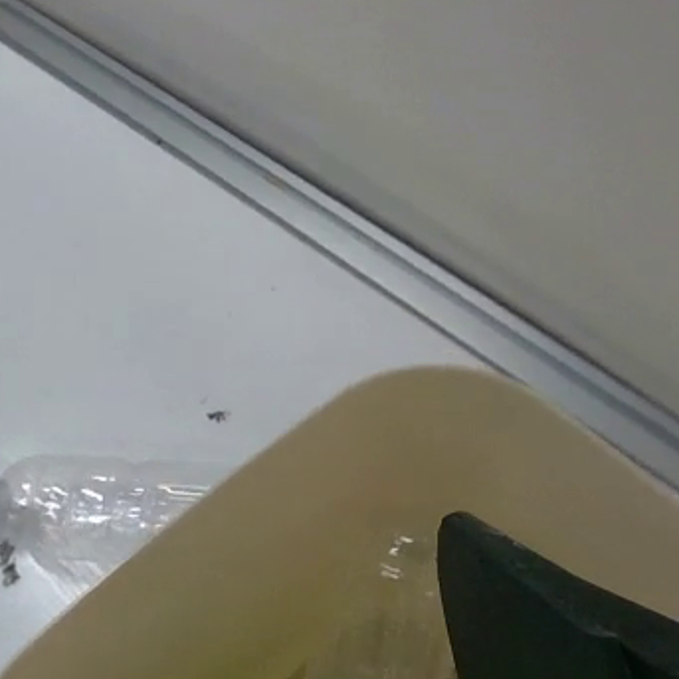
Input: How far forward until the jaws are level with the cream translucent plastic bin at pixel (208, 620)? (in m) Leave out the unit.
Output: 0.041
